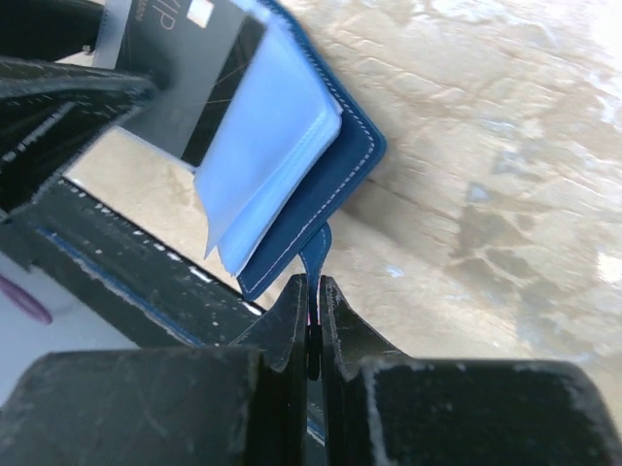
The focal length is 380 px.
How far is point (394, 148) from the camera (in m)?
0.16
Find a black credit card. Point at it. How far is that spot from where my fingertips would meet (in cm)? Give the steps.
Where the fingertips would meet: pixel (315, 284), depth ≈ 14.9 cm
Black credit card: pixel (195, 46), depth ≈ 17.0 cm
Ahead = object depth - fingertip depth = 17.0 - 14.9 = 2.1 cm
Right of the fingertips ≈ -5.4 cm
Down from the fingertips ≈ -10.4 cm
Total distance = √(ahead² + right² + down²) = √(2.1² + (-5.4)² + (-10.4)²) = 11.9 cm
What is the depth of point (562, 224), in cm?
14.3
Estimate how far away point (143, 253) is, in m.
0.27
